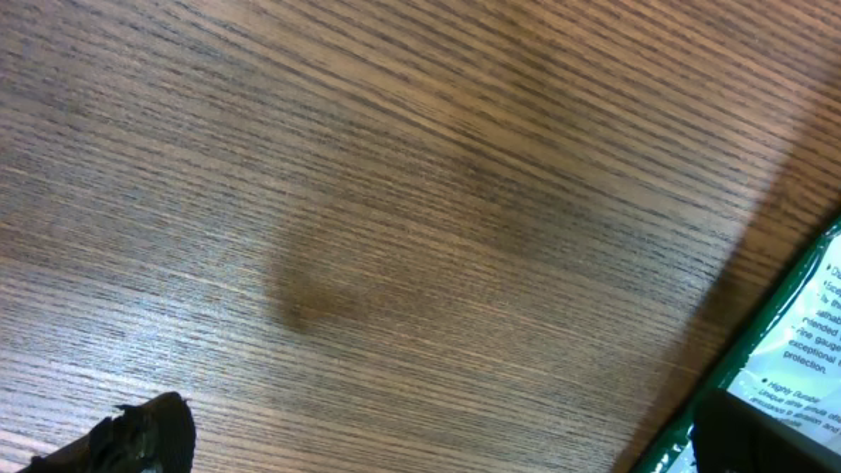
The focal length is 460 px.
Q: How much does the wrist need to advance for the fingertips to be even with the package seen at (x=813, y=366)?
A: 4.0 cm.
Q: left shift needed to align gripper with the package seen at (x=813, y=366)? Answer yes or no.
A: no
